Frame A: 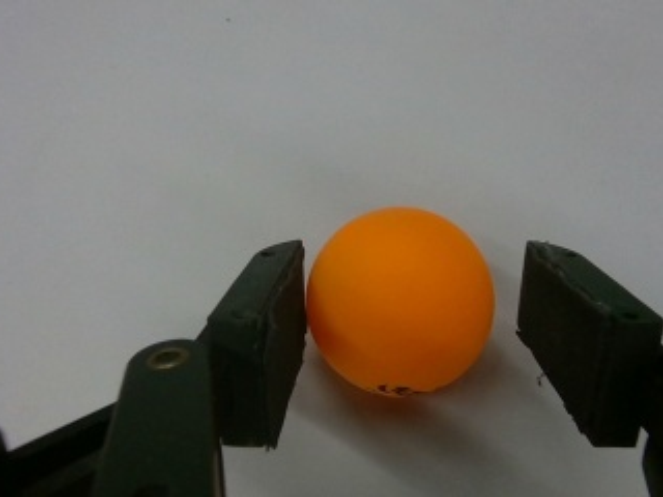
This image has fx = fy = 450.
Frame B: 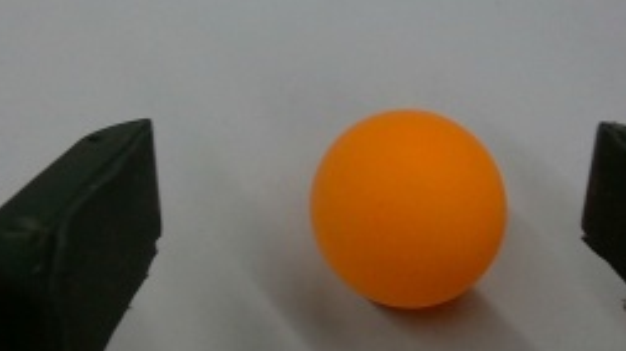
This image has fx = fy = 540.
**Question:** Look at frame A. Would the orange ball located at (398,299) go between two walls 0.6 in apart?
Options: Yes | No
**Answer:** No

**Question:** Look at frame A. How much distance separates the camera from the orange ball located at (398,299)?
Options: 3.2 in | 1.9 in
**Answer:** 3.2 in

